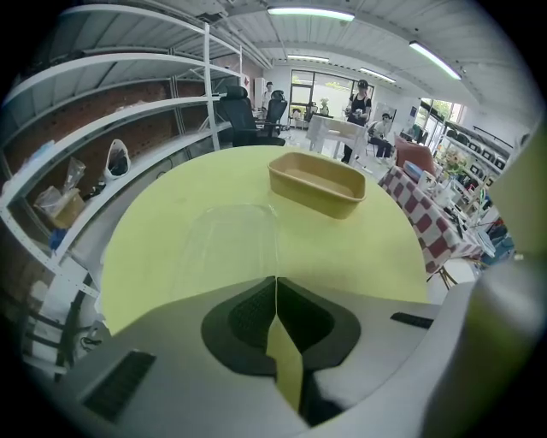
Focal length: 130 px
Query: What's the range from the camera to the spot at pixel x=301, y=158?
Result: Approx. 27.0 cm.
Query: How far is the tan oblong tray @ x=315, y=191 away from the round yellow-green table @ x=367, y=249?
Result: Approx. 11.2 cm.
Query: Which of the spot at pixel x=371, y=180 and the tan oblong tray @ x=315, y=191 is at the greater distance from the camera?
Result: The spot at pixel x=371, y=180.
